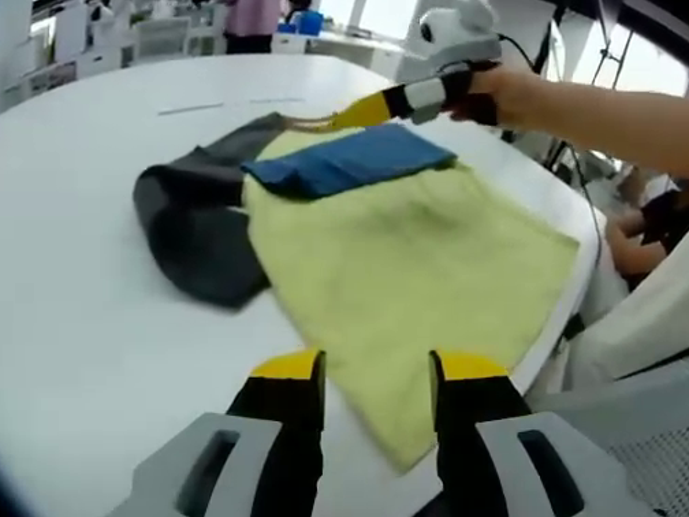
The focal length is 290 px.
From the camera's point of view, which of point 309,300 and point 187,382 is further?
point 309,300

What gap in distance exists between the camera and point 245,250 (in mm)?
209

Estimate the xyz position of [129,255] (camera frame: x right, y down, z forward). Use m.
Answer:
(-0.175, 0.002, 0.188)

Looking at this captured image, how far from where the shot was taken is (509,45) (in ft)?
10.210

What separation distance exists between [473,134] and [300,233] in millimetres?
533

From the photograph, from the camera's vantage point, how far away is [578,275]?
0.901 feet

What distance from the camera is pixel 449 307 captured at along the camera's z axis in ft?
0.709

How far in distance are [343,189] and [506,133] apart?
2.513 feet

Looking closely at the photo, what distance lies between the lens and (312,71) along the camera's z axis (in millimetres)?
717

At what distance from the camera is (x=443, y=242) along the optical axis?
270 millimetres

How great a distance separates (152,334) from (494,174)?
50.1 cm

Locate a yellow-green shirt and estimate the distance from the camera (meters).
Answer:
[399, 266], 0.238 meters

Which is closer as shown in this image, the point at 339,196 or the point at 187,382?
the point at 187,382

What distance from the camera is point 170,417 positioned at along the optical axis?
0.124m

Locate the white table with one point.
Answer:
(52, 302)

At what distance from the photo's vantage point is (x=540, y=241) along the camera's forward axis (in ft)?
1.013

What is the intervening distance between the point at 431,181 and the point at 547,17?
497.4 cm

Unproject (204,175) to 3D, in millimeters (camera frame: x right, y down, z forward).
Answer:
(-126, -69, 229)

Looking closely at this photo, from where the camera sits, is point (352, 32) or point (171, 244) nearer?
point (171, 244)
